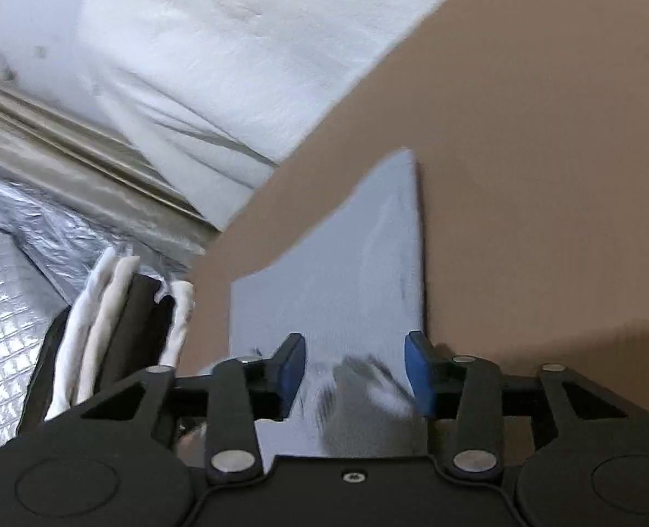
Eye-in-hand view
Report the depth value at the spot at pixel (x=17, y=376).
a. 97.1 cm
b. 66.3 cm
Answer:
a.
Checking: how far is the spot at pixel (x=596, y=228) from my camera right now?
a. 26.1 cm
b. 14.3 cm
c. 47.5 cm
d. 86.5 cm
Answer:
b.
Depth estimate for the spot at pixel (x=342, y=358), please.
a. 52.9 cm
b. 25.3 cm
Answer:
b.
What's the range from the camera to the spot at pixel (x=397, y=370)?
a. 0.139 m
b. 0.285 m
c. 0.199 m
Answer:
c.
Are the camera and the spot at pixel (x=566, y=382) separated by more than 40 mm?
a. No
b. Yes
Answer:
b.
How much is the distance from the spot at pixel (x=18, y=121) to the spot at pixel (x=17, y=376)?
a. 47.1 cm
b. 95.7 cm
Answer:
b.
